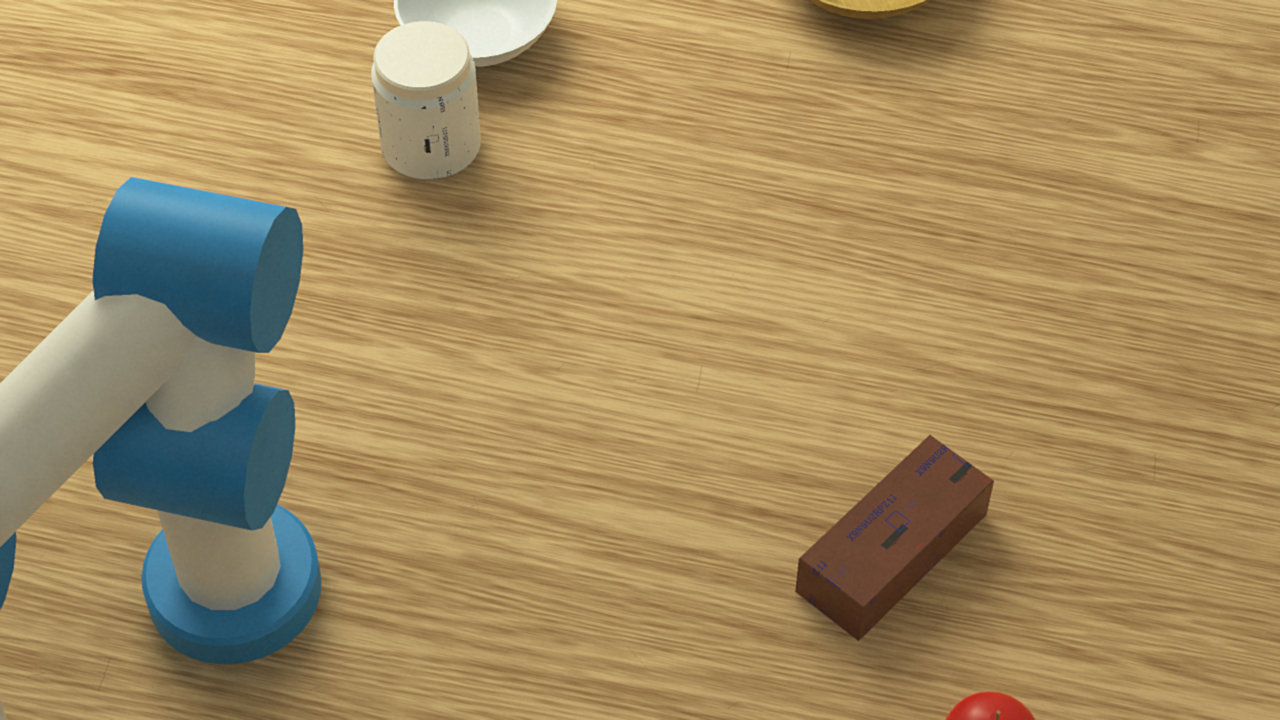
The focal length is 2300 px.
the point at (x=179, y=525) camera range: 1.58 metres
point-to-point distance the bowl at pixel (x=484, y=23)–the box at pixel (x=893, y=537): 0.66 metres
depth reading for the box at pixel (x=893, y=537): 1.69 metres
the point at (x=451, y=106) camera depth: 1.89 metres
